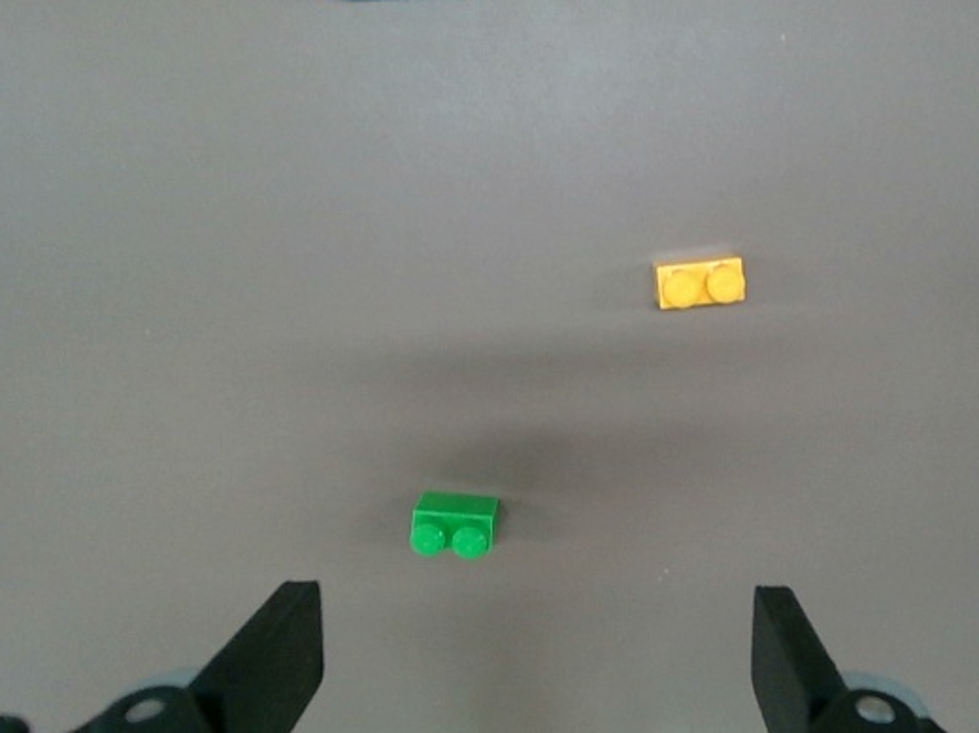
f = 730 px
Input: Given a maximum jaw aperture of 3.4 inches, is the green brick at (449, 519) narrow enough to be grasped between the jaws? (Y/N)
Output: Y
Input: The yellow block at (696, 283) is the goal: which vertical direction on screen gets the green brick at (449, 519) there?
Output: Up
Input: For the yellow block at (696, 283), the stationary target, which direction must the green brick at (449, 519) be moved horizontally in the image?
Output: Right
